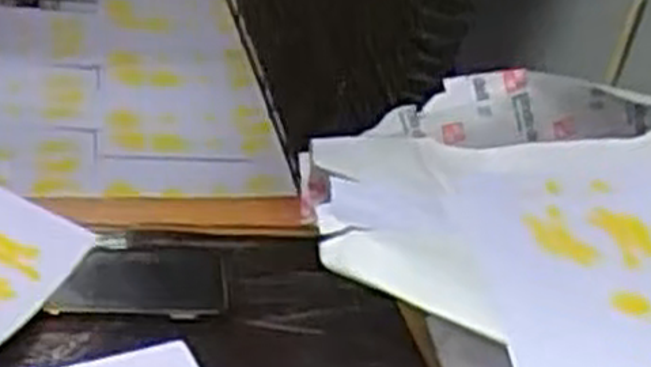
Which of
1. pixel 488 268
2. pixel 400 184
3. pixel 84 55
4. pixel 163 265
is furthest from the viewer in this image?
pixel 84 55

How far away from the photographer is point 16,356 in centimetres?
80.6

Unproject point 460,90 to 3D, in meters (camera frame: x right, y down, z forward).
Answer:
(0.119, -0.083, 0.968)

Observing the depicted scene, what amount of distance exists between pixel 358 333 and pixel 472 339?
19.5cm

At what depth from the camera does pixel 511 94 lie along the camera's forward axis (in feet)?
3.17

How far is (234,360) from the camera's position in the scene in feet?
2.83

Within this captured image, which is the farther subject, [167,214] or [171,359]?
[167,214]

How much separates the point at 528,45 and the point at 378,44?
0.20 meters

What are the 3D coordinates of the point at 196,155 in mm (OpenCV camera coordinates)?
(-217, -47, 1785)

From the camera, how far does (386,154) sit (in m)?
0.88

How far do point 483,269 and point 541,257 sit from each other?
48 mm

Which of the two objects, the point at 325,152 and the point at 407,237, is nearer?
the point at 407,237

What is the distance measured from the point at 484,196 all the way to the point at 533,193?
0.04 m

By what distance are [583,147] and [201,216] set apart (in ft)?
1.17

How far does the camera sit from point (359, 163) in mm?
850

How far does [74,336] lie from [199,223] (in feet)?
0.68

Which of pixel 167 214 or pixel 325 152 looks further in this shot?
pixel 167 214

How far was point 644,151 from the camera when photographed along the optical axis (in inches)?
35.85

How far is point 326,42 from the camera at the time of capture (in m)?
1.41

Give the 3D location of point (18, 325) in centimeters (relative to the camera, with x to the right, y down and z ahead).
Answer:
(-24.6, 11.4, 83.7)

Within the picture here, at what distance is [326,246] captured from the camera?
0.74 metres

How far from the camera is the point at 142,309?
34.90 inches

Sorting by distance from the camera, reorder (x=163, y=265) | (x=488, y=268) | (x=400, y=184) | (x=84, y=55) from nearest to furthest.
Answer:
1. (x=488, y=268)
2. (x=400, y=184)
3. (x=163, y=265)
4. (x=84, y=55)
